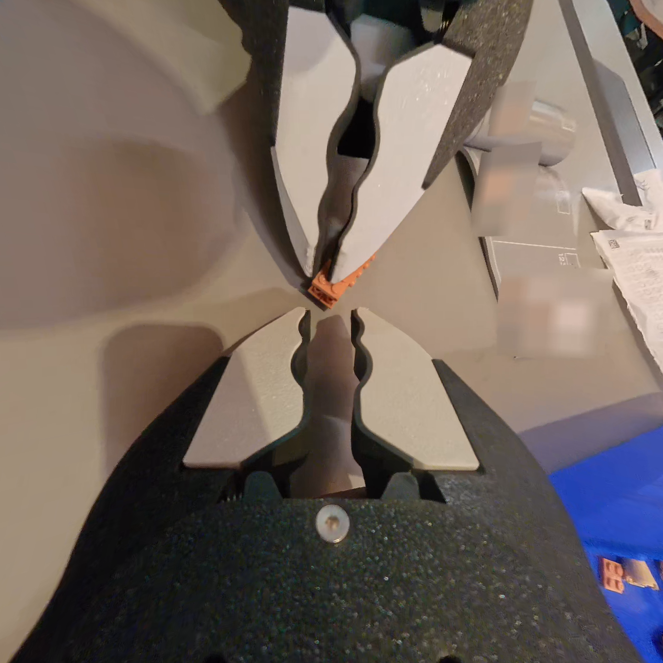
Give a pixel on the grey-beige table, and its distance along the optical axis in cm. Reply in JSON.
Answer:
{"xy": [107, 251], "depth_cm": 13.0}

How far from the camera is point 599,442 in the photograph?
216 millimetres

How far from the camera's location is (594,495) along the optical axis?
0.462 ft

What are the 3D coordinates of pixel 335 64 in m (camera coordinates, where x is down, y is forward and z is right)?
(-0.095, 0.099, 0.002)

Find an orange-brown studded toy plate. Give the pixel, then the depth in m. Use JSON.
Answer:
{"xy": [323, 288], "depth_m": 0.141}

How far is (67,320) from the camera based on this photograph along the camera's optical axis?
11.7cm

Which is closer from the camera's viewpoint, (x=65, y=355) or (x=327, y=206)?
(x=65, y=355)

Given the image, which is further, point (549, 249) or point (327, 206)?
point (549, 249)

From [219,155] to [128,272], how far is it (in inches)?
3.46

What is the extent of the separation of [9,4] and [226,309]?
0.626 ft

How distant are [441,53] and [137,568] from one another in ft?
0.52

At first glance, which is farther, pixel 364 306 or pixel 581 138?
pixel 581 138

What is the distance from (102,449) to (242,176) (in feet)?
0.51

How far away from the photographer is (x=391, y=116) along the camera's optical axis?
0.337 feet

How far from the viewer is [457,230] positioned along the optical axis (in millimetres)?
222

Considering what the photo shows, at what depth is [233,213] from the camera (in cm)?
15.7

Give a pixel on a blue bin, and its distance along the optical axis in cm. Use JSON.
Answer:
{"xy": [609, 509], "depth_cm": 12.3}

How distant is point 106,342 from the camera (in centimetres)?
12.0

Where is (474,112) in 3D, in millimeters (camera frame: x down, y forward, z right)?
(-79, 101, 52)

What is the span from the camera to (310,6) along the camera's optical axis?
3.69 inches
